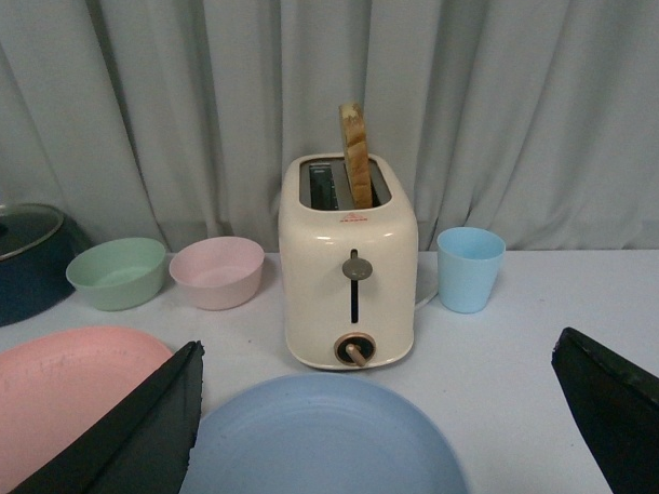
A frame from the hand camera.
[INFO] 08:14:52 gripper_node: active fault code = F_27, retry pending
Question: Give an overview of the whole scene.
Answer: A cream toaster with a slice of bread sticking out stands on a white table in front of a grey curtain. Around it are a green bowl, a pink bowl, a light blue cup, a pink plate, a blue plate and a dark blue pot with a lid. Two black gripper fingers reach in from the lower edges of the view.

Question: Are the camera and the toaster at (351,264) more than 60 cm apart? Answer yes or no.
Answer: No.

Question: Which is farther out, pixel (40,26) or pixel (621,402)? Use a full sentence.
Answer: Depth comparison of pixel (40,26) and pixel (621,402): the farther is pixel (40,26).

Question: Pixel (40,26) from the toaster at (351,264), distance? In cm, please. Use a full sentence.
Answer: Going straight from pixel (40,26) to the toaster at (351,264) covers 42.1 cm.

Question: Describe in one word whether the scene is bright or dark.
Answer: Bright

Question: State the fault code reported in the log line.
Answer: The fault code is F_27.

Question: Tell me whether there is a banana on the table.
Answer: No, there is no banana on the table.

